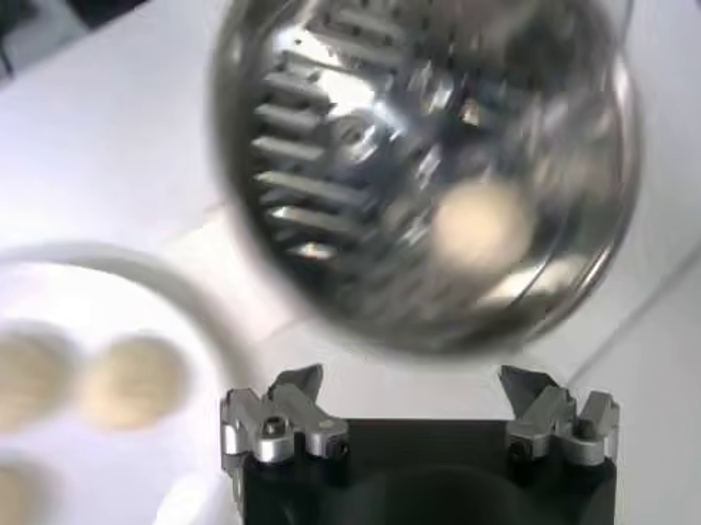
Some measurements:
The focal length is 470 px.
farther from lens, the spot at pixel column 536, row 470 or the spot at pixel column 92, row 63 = the spot at pixel column 92, row 63
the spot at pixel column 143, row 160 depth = 458 millimetres
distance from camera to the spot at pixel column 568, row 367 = 521 millimetres
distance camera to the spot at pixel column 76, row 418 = 437 millimetres
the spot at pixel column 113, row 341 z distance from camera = 443 millimetres
